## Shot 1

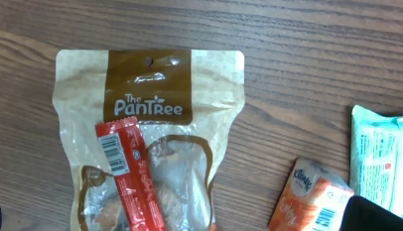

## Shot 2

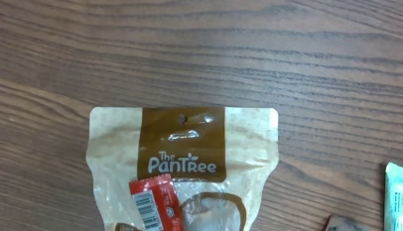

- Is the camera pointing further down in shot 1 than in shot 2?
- yes
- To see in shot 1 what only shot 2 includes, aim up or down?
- up
